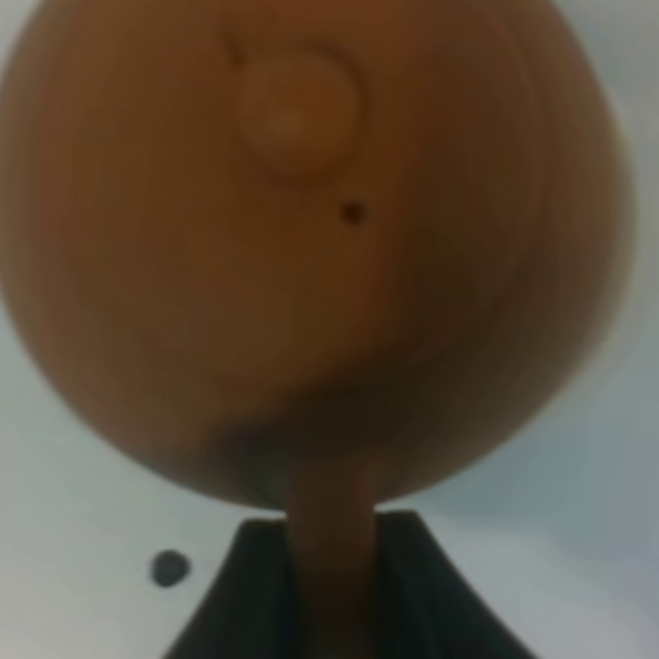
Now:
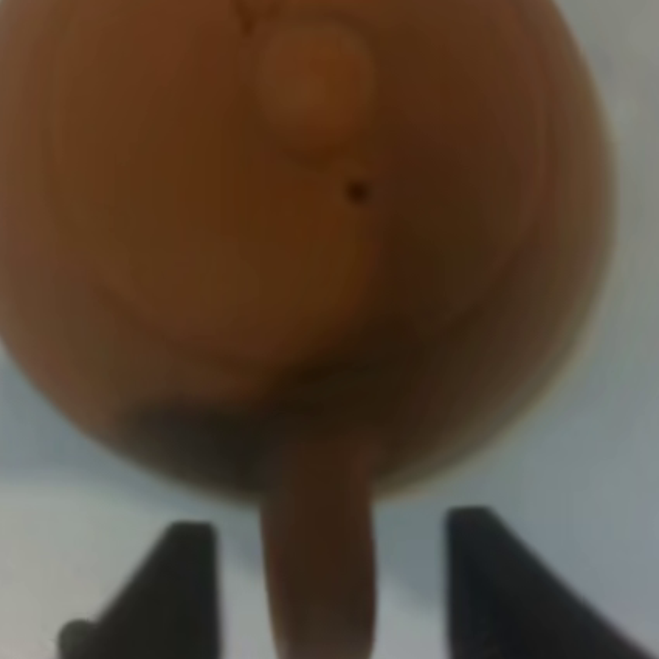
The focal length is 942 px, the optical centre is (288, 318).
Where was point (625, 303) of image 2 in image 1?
[636, 320]
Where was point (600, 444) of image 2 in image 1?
[609, 435]
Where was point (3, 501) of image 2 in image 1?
[116, 449]
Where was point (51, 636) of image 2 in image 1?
[148, 563]
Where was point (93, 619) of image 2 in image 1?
[183, 551]
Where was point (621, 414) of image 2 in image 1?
[627, 412]
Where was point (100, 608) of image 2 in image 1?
[189, 543]
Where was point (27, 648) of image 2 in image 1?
[128, 572]
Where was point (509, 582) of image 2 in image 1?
on the gripper
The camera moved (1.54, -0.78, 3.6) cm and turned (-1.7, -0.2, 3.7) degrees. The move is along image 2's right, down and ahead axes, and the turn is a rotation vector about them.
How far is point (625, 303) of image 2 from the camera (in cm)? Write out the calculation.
In image 1: (636, 320)
Lens distortion: small
Without the rotation = (636, 320) rotated by (1.7, 0.2, -3.7) degrees = (638, 269)
Shift in y = 269 - 303 = -34 px
Pixels from centre = 269 - 318 = -49 px
Depth = (focal length * move down - pixels from centre * move ahead) / shift = (942 * (-0.78) - (-49) * 3.6) / (-34) = (-734.76 - (-176.4)) / (-34) = -558.36 / (-34) = 16.4 cm
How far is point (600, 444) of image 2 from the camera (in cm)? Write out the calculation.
In image 1: (609, 435)
Lens distortion: small
Without the rotation = (609, 435) rotated by (1.7, 0.2, -3.7) degrees = (618, 386)
Shift in y = 386 - 444 = -58 px
Pixels from centre = 386 - 318 = 68 px
Depth = (focal length * move down - pixels from centre * move ahead) / shift = (942 * (-0.78) - 68 * 3.6) / (-58) = (-734.76 - 244.8) / (-58) = -979.56 / (-58) = 16.9 cm
